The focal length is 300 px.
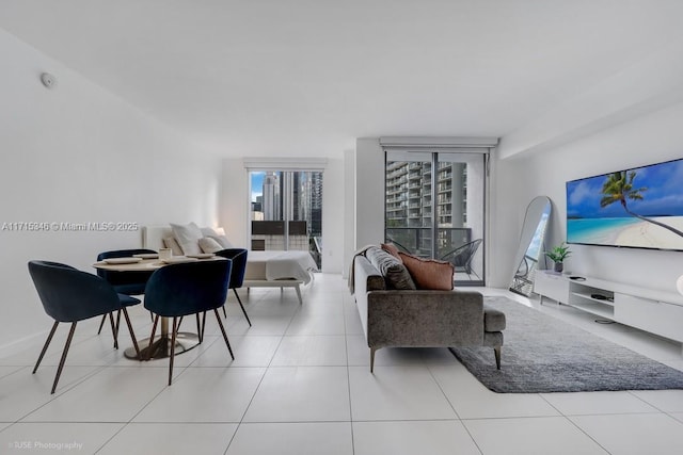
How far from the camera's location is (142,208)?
12.6 ft

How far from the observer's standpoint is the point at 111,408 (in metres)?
1.70

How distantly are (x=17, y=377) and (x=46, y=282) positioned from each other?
732 millimetres

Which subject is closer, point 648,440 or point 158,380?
point 648,440

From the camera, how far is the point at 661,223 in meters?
2.80

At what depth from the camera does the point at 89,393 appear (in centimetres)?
185

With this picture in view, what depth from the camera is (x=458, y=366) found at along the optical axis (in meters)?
2.27

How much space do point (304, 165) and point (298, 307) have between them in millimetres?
3544

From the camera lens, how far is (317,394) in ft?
6.09

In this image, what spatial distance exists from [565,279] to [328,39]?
3720mm

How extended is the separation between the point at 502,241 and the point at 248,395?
15.2 feet

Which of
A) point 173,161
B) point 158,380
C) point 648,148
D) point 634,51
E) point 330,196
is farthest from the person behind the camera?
point 330,196

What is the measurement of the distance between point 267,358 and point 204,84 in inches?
109

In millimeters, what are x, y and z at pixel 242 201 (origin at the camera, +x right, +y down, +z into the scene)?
(-2173, -564, 6535)

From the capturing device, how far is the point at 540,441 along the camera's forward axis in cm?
147

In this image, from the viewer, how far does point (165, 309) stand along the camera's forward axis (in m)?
2.07

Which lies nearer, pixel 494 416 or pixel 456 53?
pixel 494 416

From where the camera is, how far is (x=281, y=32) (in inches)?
88.6

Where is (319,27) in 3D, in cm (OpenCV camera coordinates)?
(-16, -148, 218)

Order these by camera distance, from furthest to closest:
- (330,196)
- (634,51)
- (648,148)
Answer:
(330,196) → (648,148) → (634,51)

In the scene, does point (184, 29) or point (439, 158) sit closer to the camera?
point (184, 29)

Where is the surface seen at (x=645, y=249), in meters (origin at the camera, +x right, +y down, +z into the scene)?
(3.08, 0.23, 3.01)

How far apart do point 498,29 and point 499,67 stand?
0.60 metres
